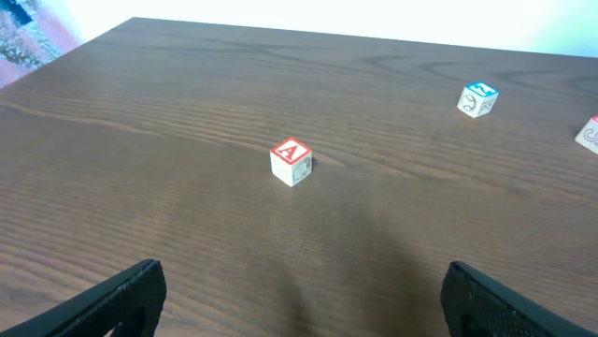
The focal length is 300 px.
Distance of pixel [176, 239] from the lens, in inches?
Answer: Depth: 10.2 inches.
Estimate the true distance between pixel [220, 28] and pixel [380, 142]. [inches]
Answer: Roughly 16.9 inches in a straight line.
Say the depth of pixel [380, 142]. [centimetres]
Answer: Maybe 34.5 centimetres.
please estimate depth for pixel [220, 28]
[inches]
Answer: Roughly 23.3 inches from the viewpoint.
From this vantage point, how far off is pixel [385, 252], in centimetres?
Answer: Close to 24.8 centimetres.
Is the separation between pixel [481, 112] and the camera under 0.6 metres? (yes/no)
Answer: Yes
